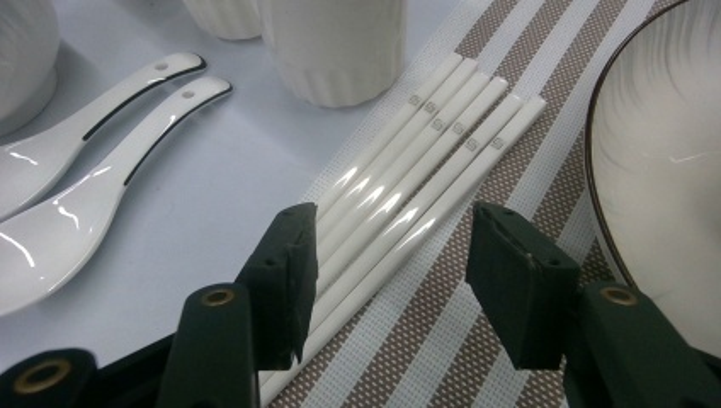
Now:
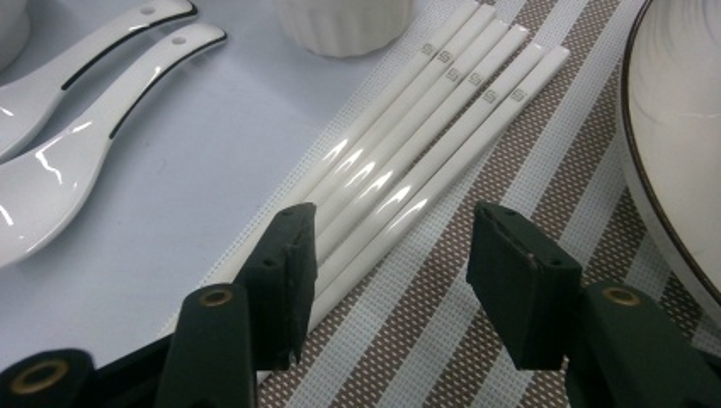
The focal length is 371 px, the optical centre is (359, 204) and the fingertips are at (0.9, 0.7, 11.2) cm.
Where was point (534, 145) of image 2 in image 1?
[514, 189]
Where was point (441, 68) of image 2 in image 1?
[426, 118]
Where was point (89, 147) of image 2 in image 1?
[106, 191]
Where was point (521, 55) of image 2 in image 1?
[502, 104]
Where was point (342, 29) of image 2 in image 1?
[335, 83]
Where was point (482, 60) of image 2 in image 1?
[464, 110]
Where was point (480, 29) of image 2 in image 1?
[463, 81]
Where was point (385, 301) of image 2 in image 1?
[385, 327]
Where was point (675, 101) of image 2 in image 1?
[644, 149]
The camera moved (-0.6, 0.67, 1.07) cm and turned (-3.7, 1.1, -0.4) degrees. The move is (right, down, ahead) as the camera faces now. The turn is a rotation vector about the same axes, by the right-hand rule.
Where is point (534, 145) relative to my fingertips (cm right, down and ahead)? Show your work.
Same point in image 1: (514, 189)
Lens distortion: small
Corrected for the turn = (514, 189) rotated by (3.7, -1.1, 0.4) degrees = (507, 166)
Disparity in x = 507 - 534 = -27 px
Pixels from centre = 507 - 359 = 148 px
Depth = (focal length * move right - pixels from centre * move ahead) / disparity = (371 * (-0.6) - 148 * 1.07) / (-27) = (-222.6 - 158.36) / (-27) = -380.96 / (-27) = 14.1 cm
Right of the camera = (x - centre x) * depth / focal length = (534 - 359) * 14.1 / 371 = 6.7 cm
Down from the camera = (y - centre y) * depth / focal length = (145 - 204) * 14.1 / 371 = -2.2 cm
From the fingertips = (right, down, depth) - fingertips = (6.7, -2.2, 14.1) - (0.9, 0.7, 11.2) = (5.8, -2.9, 2.9) cm
Between the fingers? no
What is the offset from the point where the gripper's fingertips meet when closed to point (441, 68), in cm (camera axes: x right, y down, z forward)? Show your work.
Same point in image 1: (426, 118)
Lens distortion: small
Corrected for the turn = (426, 118) rotated by (3.7, -1.1, 0.4) degrees = (420, 93)
Disparity in y = 93 - 68 = 25 px
Pixels from centre = 93 - 204 = -111 px
Depth = (focal length * move down - pixels from centre * move ahead) / disparity = (371 * 0.67 - (-111) * 1.07) / 25 = (248.57 - (-118.77)) / 25 = 367.34 / 25 = 14.7 cm
Right of the camera = (x - centre x) * depth / focal length = (441 - 359) * 14.7 / 371 = 3.2 cm
Down from the camera = (y - centre y) * depth / focal length = (68 - 204) * 14.7 / 371 = -5.4 cm
From the fingertips = (right, down, depth) - fingertips = (3.2, -5.4, 14.7) - (0.9, 0.7, 11.2) = (2.3, -6.1, 3.5) cm
Between the fingers? no
